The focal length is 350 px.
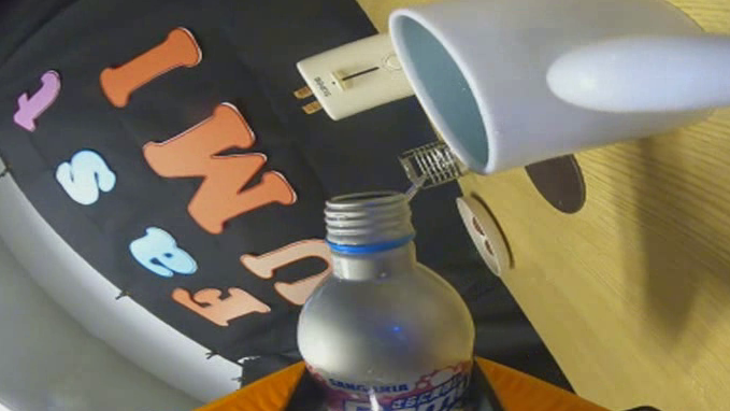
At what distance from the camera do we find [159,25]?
605 millimetres

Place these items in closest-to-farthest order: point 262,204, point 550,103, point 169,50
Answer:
1. point 550,103
2. point 169,50
3. point 262,204

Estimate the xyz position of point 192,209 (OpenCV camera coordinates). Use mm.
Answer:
(-465, 2, 876)

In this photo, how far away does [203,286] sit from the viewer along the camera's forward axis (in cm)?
102.1

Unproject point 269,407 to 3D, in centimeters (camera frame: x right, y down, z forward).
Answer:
(-3.1, 7.2, 9.1)

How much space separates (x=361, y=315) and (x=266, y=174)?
2.672 feet

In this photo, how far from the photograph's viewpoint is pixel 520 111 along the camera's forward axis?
7.9cm

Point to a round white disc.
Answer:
(484,234)

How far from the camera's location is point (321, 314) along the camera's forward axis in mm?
107

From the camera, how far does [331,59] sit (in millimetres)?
423

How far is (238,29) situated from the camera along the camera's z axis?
66.1 cm

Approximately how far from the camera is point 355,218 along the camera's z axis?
4.12 inches

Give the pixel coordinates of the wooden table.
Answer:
(718, 301)

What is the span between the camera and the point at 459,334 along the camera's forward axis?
0.105 m

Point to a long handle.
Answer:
[686,74]

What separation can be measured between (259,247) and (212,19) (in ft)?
2.344

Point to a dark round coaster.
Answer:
(559, 183)

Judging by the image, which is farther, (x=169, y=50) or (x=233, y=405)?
(x=169, y=50)

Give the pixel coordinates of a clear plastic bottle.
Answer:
(385,323)

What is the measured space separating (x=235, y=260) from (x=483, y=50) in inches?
40.43

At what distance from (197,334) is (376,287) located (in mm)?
1309

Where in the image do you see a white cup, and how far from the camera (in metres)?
(515, 70), 0.075 metres

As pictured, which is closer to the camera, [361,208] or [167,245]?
[361,208]
